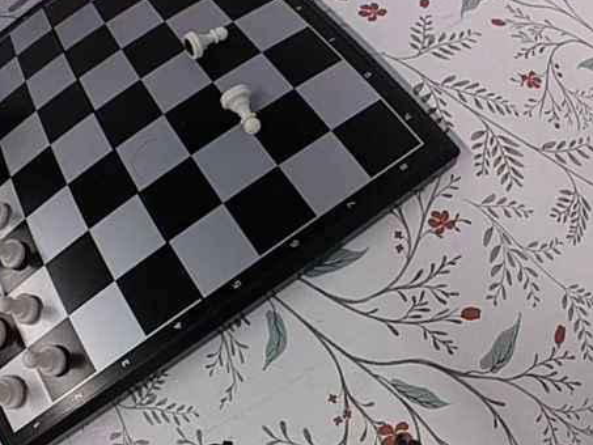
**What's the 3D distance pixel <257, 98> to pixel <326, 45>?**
2.0 inches

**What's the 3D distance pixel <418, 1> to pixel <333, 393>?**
9.4 inches

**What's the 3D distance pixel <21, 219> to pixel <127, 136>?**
3.0 inches

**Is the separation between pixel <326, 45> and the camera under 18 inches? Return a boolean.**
true

